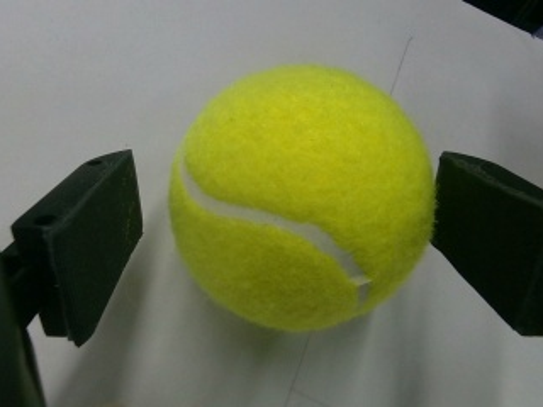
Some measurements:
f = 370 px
Q: Check: the spot at pixel (369, 294) nearer than 0.2 meters to camera? Write 1 for yes and 0 for no.
A: 1
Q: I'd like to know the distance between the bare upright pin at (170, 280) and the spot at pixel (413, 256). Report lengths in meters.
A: The camera can't see the bare upright pin from here.
Q: camera to the spot at pixel (172, 185) distance pls
Report lengths in meters.
A: The depth is 0.084 meters.
